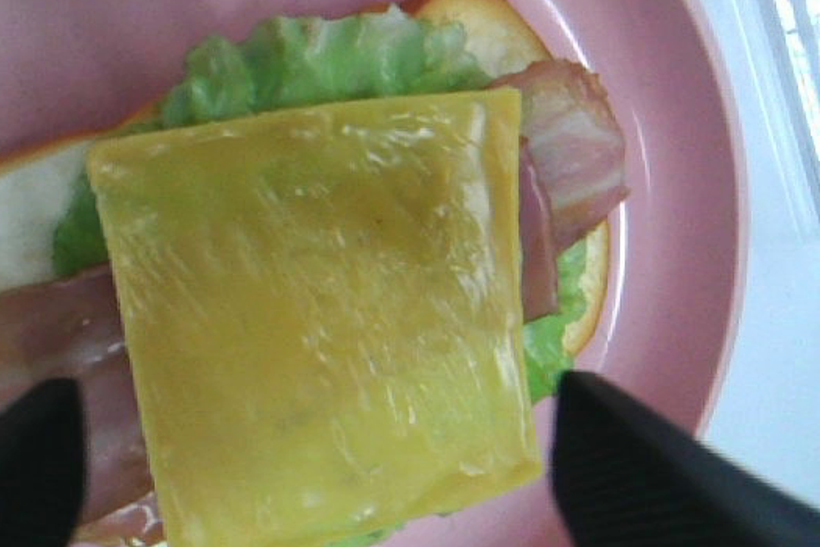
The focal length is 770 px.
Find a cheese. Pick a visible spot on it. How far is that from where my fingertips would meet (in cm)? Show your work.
Where the fingertips would meet: pixel (316, 429), depth: about 12.1 cm
Cheese: pixel (306, 330), depth: about 13.3 cm
Ahead = object depth - fingertip depth = 13.3 - 12.1 = 1.2 cm
Right of the fingertips: about -0.2 cm
Down from the fingertips: about -1.4 cm
Distance = sqrt(ahead^2 + right^2 + down^2) = sqrt(1.2^2 + (-0.2)^2 + (-1.4)^2) = 1.9 cm
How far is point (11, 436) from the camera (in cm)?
9.6
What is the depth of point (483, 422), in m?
0.142
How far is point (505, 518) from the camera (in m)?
0.203
